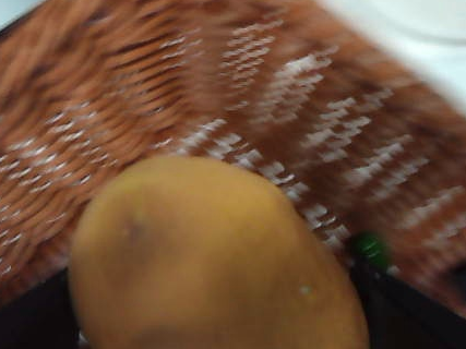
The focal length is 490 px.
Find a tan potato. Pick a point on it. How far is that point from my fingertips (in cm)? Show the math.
Where the fingertips would meet: pixel (219, 277), depth ≈ 13.3 cm
Tan potato: pixel (223, 321), depth ≈ 9.5 cm
Ahead = object depth − fingertip depth = 9.5 − 13.3 = -3.8 cm
Right of the fingertips ≈ 0.1 cm
Down from the fingertips ≈ 0.1 cm
Straight-line distance = √(ahead² + right² + down²) = √((-3.8)² + 0.1² + 0.1²) = 3.8 cm
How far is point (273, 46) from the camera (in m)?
0.225
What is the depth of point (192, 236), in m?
0.099
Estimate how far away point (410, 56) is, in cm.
43.0
